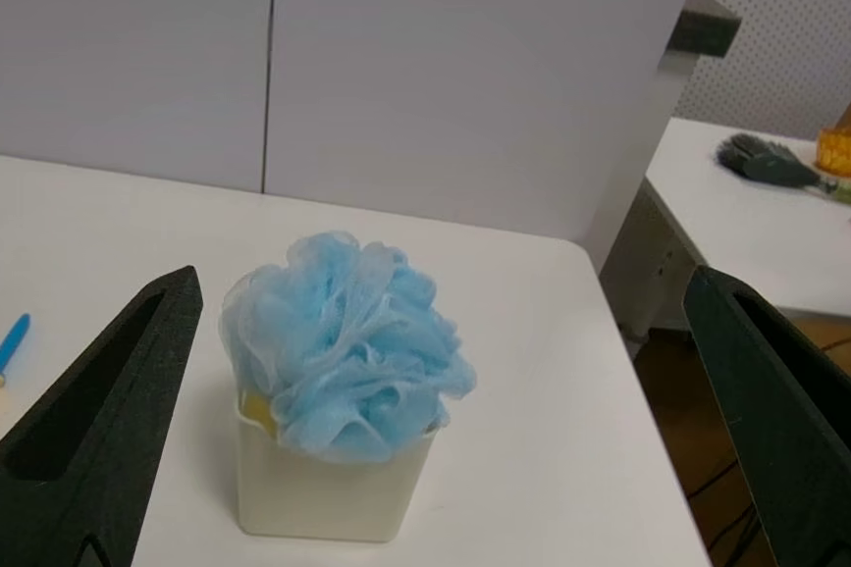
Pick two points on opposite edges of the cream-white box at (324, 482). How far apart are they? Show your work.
True span ~ 10.8 cm
Edge pixels: (237, 476), (413, 490)
Span in the image = sqrt((413 - 237)**2 + (490 - 476)**2) = 177 px
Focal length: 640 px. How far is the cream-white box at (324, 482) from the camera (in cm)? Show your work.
Depth = focal length * true span / span in the image = 640 * 10.8 / 177 = 39.1 cm
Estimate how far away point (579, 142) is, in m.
0.72
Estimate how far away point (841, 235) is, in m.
0.96
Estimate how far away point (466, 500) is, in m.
0.48
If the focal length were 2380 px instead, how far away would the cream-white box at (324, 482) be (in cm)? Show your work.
Depth = focal length * true span / span in the image = 2380 * 10.8 / 177 = 145.2 cm
